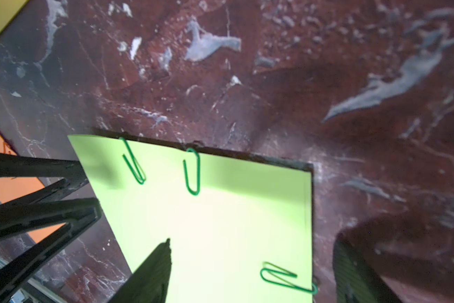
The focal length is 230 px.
Q: Quick check: is the green paperclip at pixel (283, 271) within 0.45 inches of the gripper's aim line? Return a boolean.
A: False
Q: Does the yellow document at pixel (235, 227) lie more than 0.48 inches away from the gripper's fingertips in a direct line? Return a boolean.
A: True
